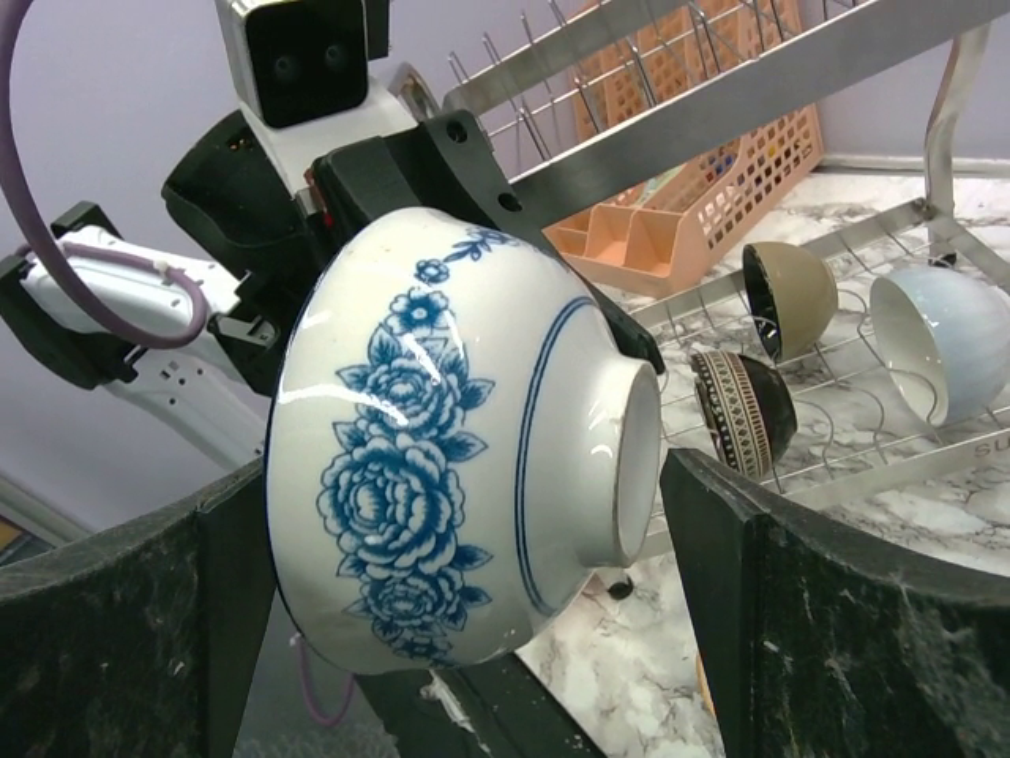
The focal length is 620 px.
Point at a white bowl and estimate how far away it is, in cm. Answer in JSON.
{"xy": [464, 435], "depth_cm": 11.2}
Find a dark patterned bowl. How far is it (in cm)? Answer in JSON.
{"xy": [742, 394], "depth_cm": 45.7}
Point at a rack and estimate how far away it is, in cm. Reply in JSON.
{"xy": [860, 446], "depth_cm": 52.2}
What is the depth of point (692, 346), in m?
0.71
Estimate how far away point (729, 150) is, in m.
0.85
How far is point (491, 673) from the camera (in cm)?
53.9
